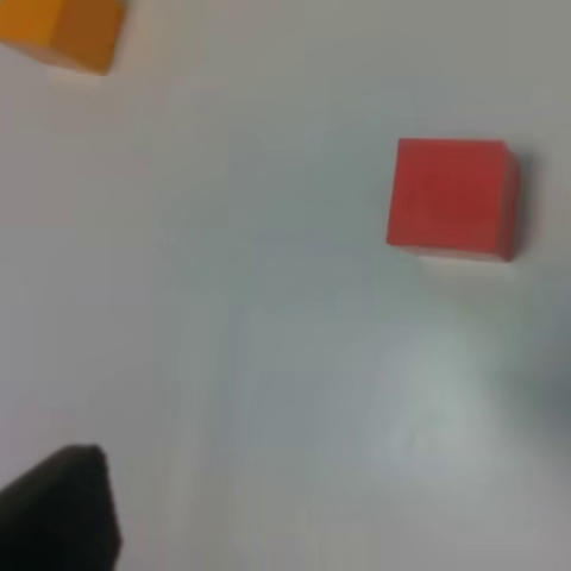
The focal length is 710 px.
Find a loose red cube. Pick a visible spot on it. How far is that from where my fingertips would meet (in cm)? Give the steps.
Where the fingertips would meet: pixel (406, 474), depth ~ 12.0 cm
Loose red cube: pixel (453, 196), depth ~ 25.9 cm
Forward = object depth - fingertip depth = 25.9 - 12.0 = 13.9 cm
Right of the fingertips ~ 2.3 cm
Down from the fingertips ~ -6.4 cm
Total distance = sqrt(forward**2 + right**2 + down**2) = sqrt(13.9**2 + 2.3**2 + (-6.4)**2) = 15.5 cm
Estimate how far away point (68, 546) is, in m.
0.104
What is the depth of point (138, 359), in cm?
33.0
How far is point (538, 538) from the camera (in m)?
0.264
